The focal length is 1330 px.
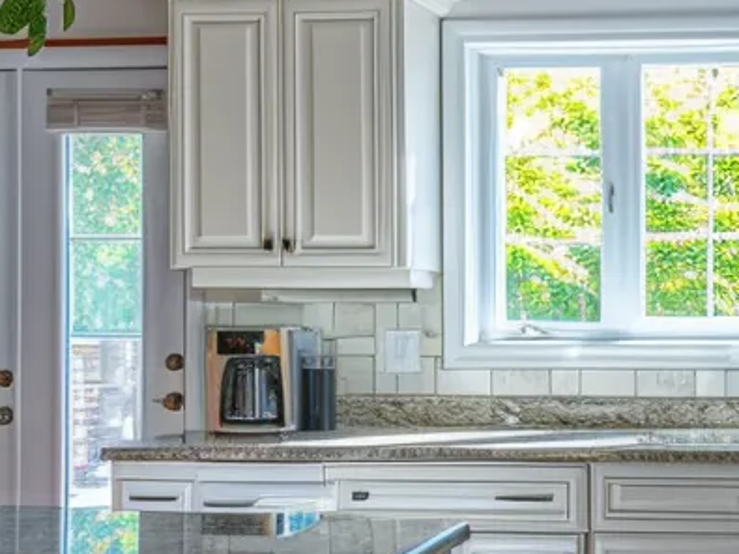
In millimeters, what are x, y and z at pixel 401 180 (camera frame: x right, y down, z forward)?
(117, -265, 3884)

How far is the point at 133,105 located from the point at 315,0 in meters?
0.79

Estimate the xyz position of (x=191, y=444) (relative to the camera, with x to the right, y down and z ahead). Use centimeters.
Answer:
(-42, 45, 384)

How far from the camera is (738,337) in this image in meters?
3.83

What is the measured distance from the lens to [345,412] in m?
4.22

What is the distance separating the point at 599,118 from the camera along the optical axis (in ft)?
13.3

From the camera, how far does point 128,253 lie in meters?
4.53

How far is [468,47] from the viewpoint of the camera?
415cm

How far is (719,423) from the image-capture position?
12.4 ft

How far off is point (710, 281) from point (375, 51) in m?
1.13

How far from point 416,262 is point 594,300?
0.55m

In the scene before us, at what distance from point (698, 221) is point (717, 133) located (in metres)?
0.27

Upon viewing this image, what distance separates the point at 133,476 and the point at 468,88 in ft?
4.67

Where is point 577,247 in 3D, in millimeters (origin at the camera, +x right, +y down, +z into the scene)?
(629, -93, 4069)

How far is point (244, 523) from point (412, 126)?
1.95 m

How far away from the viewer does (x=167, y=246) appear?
4.49m

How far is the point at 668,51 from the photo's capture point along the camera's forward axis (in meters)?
3.95

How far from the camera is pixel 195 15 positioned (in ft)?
13.4
